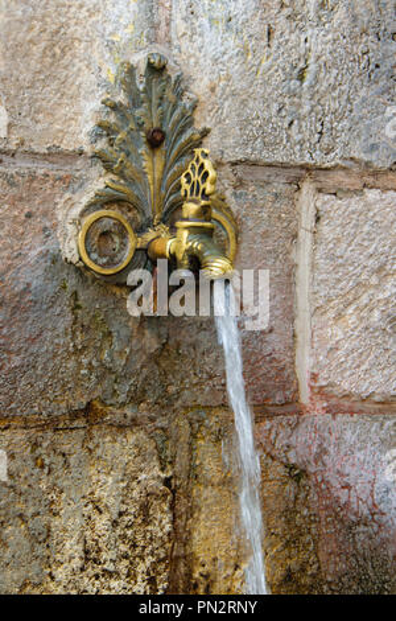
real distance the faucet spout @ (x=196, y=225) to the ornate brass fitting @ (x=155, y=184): 8.6 centimeters
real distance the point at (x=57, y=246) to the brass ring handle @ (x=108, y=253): 5.4 centimeters
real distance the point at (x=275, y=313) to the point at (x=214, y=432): 14.9 centimeters
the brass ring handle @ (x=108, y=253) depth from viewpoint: 102.2 centimeters
